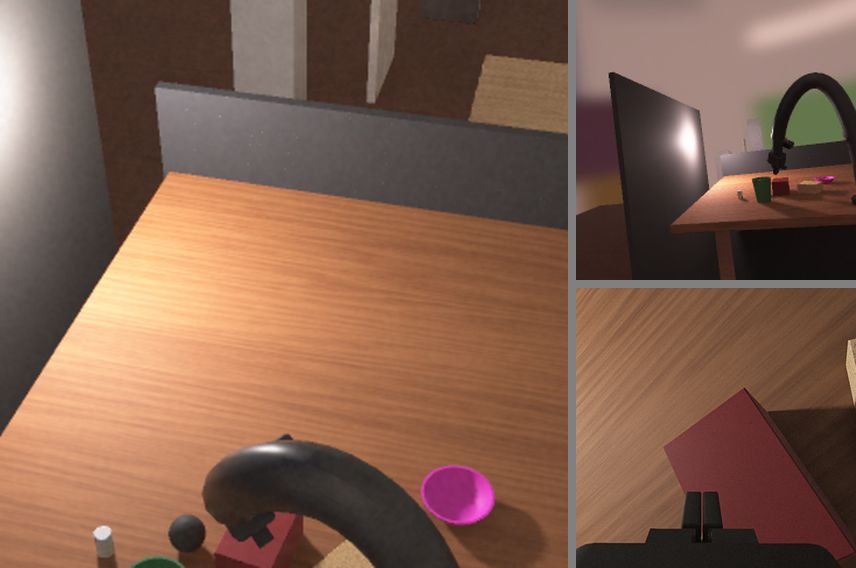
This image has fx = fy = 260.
The spot at pixel (817, 484) or the spot at pixel (791, 494): which one is nearer the camera?

the spot at pixel (791, 494)

How far into the scene is the spot at pixel (604, 359), counting from the camera? (in centimeters) Roughly is fine.

about 30 centimeters

what depth is the box at pixel (756, 477) at
(in centimeters) Roughly is fine.

about 14 centimeters

Is it the spot at pixel (711, 306) or the spot at pixel (810, 539) that's closer to the camera?

the spot at pixel (810, 539)

Compute the depth of the spot at pixel (805, 479) in camera coordinates. (in centimeters) Roughly is fine.

about 13 centimeters

Kindly provide the distance between the spot at pixel (817, 484) and the box at pixel (756, 477). (in centimeters) Roughly is fine.

about 6 centimeters

